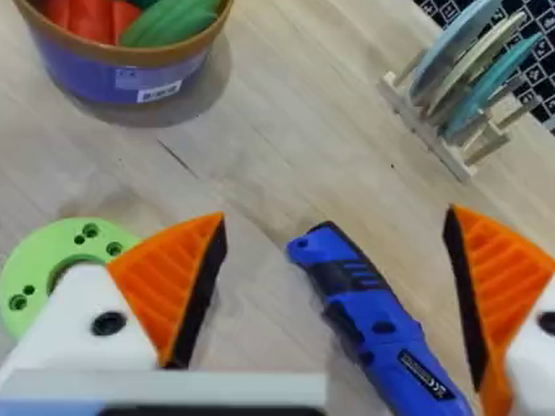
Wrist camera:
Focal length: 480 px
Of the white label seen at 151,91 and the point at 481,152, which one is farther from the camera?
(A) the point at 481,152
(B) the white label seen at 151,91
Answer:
A
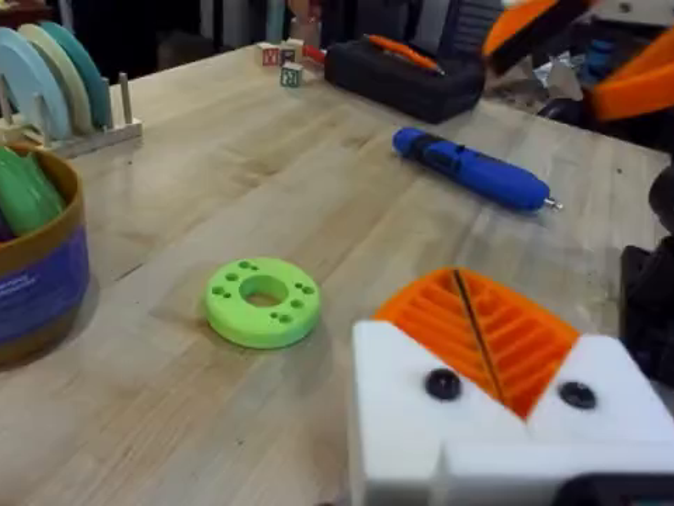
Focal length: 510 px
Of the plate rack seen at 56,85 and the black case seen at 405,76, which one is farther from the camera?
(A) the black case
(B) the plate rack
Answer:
A
